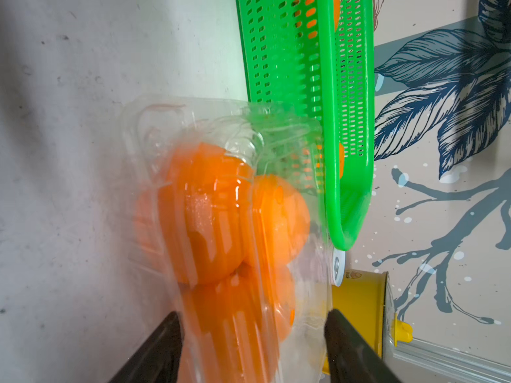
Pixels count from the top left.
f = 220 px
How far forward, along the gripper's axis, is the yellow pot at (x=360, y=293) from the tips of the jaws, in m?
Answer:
0.194
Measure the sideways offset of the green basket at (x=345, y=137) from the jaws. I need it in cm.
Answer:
right 15.5
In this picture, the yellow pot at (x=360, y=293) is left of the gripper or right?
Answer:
right
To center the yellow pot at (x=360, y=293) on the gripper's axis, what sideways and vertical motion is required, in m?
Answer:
right 0.167, down 0.206
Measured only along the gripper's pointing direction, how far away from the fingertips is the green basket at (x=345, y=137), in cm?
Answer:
33.1
